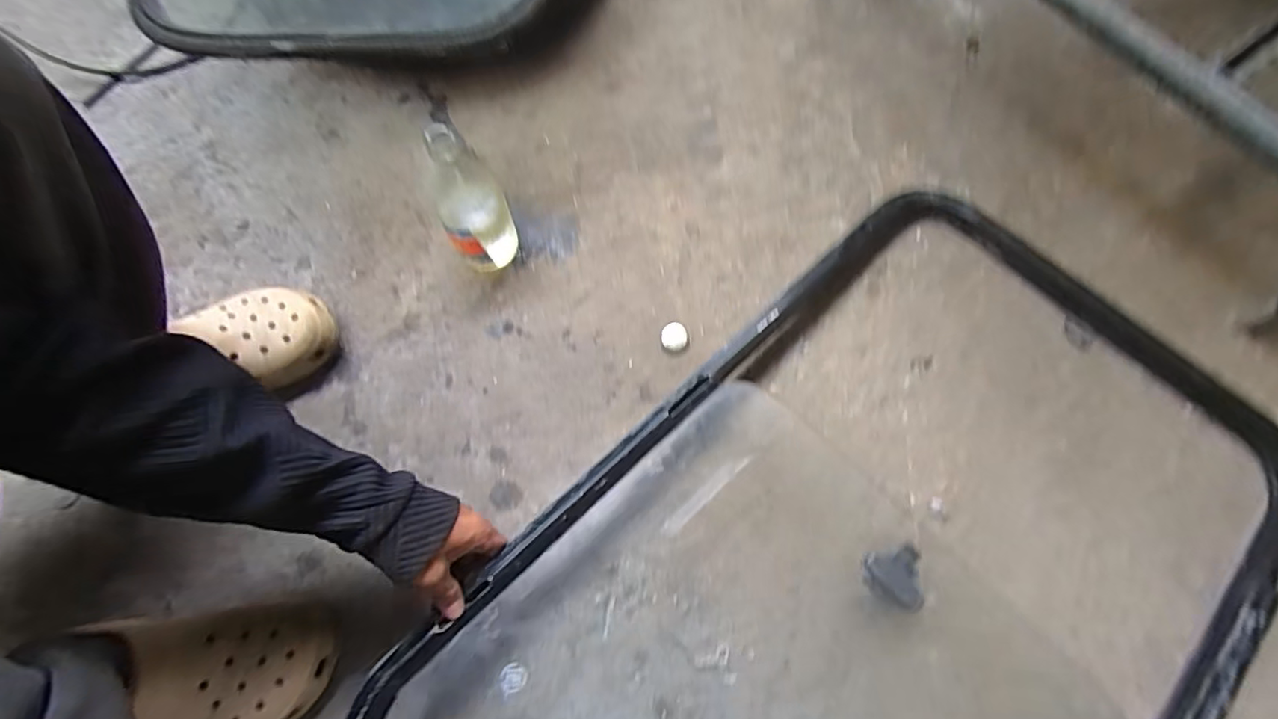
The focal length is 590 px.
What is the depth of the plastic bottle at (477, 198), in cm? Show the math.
Opposite edges: (429, 123), (503, 269)
Real size ≈ 15.9 cm
Size in the image = √((503 − 429)² + (269 − 123)²) = 164 px
Depth = focal length × real size ÷ size in the image = 590 × 15.9 ÷ 164 = 57.2 cm
